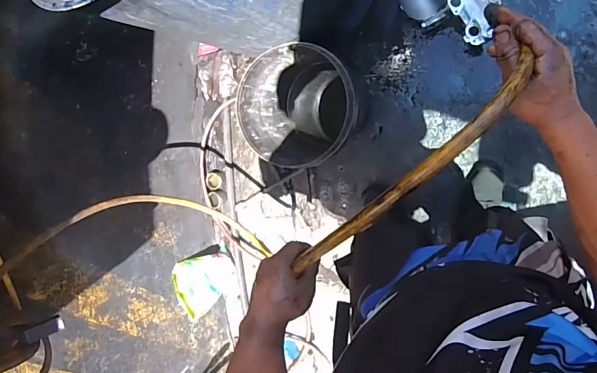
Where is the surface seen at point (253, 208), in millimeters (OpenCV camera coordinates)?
(-165, 78, 1522)

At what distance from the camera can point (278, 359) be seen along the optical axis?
19.20 inches

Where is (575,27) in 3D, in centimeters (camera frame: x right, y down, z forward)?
(83.2, -51.6, 103.1)

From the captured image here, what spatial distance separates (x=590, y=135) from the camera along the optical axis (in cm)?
32.8

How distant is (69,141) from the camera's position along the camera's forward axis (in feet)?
3.27

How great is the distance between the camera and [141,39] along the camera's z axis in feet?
3.99

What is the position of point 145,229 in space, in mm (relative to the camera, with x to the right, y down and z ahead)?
(-485, 130, 1254)

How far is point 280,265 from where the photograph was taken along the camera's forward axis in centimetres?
53.4

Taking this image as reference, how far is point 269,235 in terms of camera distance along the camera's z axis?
1.53 metres

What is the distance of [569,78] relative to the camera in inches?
13.10

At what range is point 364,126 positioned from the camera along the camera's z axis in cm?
134.3

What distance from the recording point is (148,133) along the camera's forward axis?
127.7 cm
